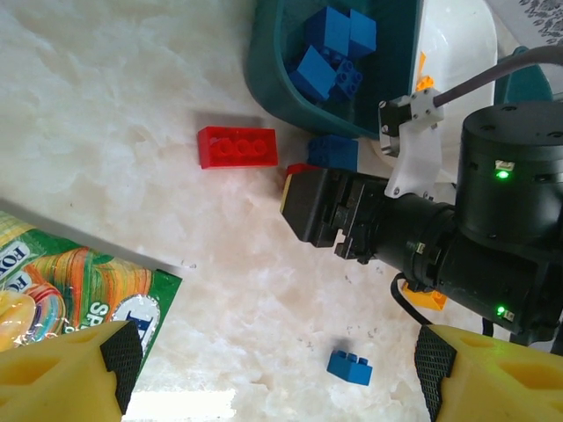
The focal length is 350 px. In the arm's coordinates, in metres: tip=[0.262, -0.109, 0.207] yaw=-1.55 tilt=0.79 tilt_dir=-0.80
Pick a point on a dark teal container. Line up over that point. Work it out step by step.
Dark teal container: at (276, 43)
Spot straight below the gripper: (126, 274)
Offset right in the image ≈ 0.087 m
Offset up in the image ≈ 0.167 m
Image right, in the arm's axes = (cos(yaw), sin(yaw)) = (cos(-1.55), sin(-1.55)) = (0.021, -1.000)
Image up, in the arm's axes = (-sin(yaw), cos(yaw)) = (1.000, 0.021)
Move = offset right × image right + offset up × image up = 0.087 × (0.021, -1.000) + 0.167 × (1.000, 0.021) = (0.169, -0.083) m
Goal = tip + move = (0.262, -0.109) + (0.169, -0.083) = (0.431, -0.192) m
Length of the move = √(0.169² + (-0.083)²) = 0.188 m
Lined up to begin with (within 0.02 m)? 0.188 ≥ 0.02, so no
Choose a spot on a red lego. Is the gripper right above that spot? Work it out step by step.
Red lego: at (225, 147)
Spot straight below the gripper: (126, 274)
Offset right in the image ≈ 0.071 m
Offset up in the image ≈ 0.097 m
Image right, in the arm's axes = (cos(yaw), sin(yaw)) = (cos(-1.55), sin(-1.55)) = (0.021, -1.000)
Image up, in the arm's axes = (-sin(yaw), cos(yaw)) = (1.000, 0.021)
Move = offset right × image right + offset up × image up = 0.071 × (0.021, -1.000) + 0.097 × (1.000, 0.021) = (0.098, -0.069) m
Goal = tip + move = (0.262, -0.109) + (0.098, -0.069) = (0.360, -0.178) m
Length of the move = √(0.098² + (-0.069)²) = 0.120 m
Lined up (within 0.02 m)? 0.120 ≥ 0.02, so no
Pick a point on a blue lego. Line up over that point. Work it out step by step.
Blue lego: at (350, 368)
Spot straight below the gripper: (126, 274)
Offset right in the image ≈ 0.208 m
Offset up in the image ≈ -0.104 m
Image right, in the arm's axes = (cos(yaw), sin(yaw)) = (cos(-1.55), sin(-1.55)) = (0.021, -1.000)
Image up, in the arm's axes = (-sin(yaw), cos(yaw)) = (1.000, 0.021)
Move = offset right × image right + offset up × image up = 0.208 × (0.021, -1.000) + (-0.104) × (1.000, 0.021) = (-0.100, -0.210) m
Goal = tip + move = (0.262, -0.109) + (-0.100, -0.210) = (0.162, -0.319) m
Length of the move = √((-0.100)² + (-0.210)²) = 0.233 m
Lined up to begin with (within 0.02 m)? 0.233 ≥ 0.02, so no
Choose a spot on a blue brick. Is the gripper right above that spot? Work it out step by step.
Blue brick: at (313, 76)
Spot straight below the gripper: (126, 274)
Offset right in the image ≈ 0.150 m
Offset up in the image ≈ 0.170 m
Image right, in the arm's axes = (cos(yaw), sin(yaw)) = (cos(-1.55), sin(-1.55)) = (0.021, -1.000)
Image up, in the arm's axes = (-sin(yaw), cos(yaw)) = (1.000, 0.021)
Move = offset right × image right + offset up × image up = 0.150 × (0.021, -1.000) + 0.170 × (1.000, 0.021) = (0.173, -0.146) m
Goal = tip + move = (0.262, -0.109) + (0.173, -0.146) = (0.435, -0.255) m
Length of the move = √(0.173² + (-0.146)²) = 0.226 m
Lined up (within 0.02 m)? 0.226 ≥ 0.02, so no
